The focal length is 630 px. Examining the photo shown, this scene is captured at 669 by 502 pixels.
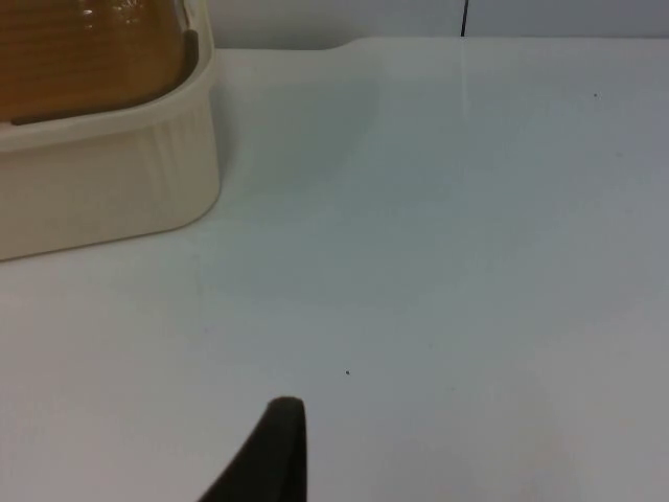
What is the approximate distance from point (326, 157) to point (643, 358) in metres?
0.313

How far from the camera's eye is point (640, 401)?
0.416 m

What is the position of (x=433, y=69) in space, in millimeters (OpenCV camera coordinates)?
(107, -213, 684)

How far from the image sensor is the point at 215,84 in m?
0.675

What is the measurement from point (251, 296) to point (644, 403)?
10.98 inches

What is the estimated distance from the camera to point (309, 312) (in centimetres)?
47.1

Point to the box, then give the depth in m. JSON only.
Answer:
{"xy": [94, 188], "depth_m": 0.470}

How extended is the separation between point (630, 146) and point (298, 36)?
38.0 cm

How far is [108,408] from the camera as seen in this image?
1.386 feet

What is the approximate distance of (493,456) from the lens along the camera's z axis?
0.393 m

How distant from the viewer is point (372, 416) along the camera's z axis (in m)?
0.413

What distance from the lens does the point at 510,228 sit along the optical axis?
0.524m

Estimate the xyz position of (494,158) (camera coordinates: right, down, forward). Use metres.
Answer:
(0.147, -0.101, 0.584)

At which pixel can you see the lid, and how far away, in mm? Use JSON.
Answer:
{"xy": [84, 52], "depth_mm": 416}

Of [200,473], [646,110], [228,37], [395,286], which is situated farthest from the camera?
[228,37]

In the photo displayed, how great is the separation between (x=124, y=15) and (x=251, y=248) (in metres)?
0.190

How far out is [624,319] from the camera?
0.459 m

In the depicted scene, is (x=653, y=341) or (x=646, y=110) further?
(x=646, y=110)
